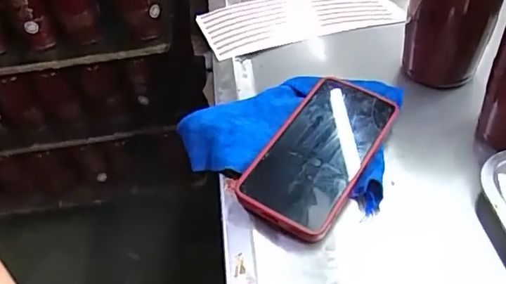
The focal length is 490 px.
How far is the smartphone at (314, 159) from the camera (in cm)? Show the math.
Opposite edges: (355, 85), (271, 223)
Actual span parallel to the image plane: about 14.1 cm
Span in pixels = sqrt((355 - 271)^2 + (223 - 85)^2) = 162 px
Distance = focal length * actual span / span in pixels = 490 * 14.1 / 162 = 42.6 cm
